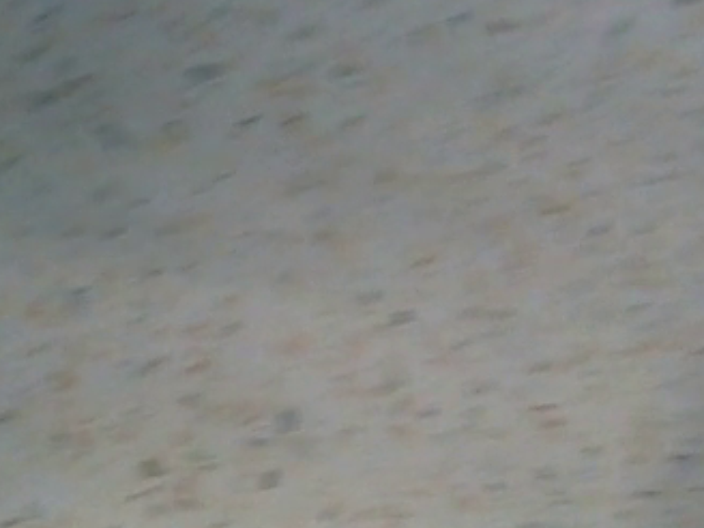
| pixel column 344, row 235 to pixel column 258, row 164 dist (mm) | 21 |
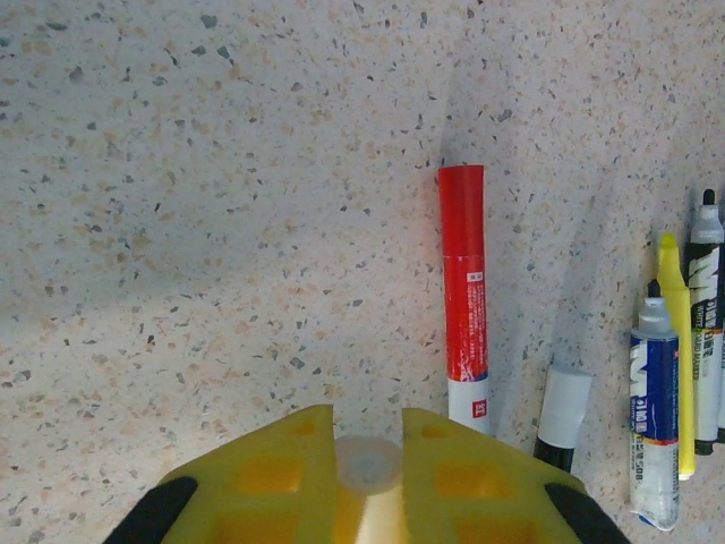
| the blue-and-white marker at column 655, row 408 to the red pen at column 463, row 289 dist (mm) | 123 |
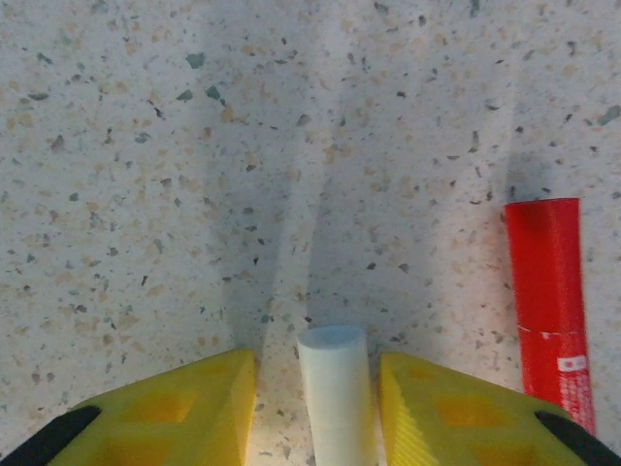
| the worktop at column 146, row 146 to pixel column 482, row 126 dist (mm) | 85 |
